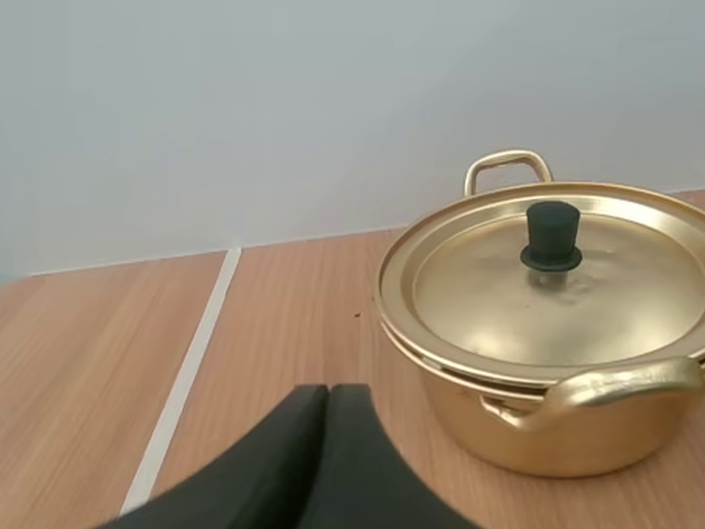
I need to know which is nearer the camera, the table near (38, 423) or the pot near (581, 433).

The pot.

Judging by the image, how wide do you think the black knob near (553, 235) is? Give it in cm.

About 2.1 centimetres.

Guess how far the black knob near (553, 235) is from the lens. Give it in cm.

Depth: 26.7 centimetres.

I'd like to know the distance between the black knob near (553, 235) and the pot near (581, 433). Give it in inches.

That's roughly 3.4 inches.

